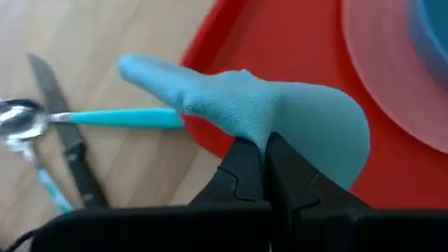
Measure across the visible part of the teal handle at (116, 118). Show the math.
True size ≈ 11.0 cm
Edge pixels: (68, 118), (180, 118)
Size in the image = 180 − 68 = 112 px
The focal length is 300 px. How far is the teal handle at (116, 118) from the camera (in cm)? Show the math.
Depth = focal length × true size / size in the image = 300 × 11.0 / 112 = 29.5 cm
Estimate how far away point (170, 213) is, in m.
0.035
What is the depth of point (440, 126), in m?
0.269
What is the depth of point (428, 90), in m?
0.274
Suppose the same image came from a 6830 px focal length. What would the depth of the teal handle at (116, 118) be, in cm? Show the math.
Depth = focal length × true size / size in the image = 6830 × 11.0 / 112 = 670.8 cm
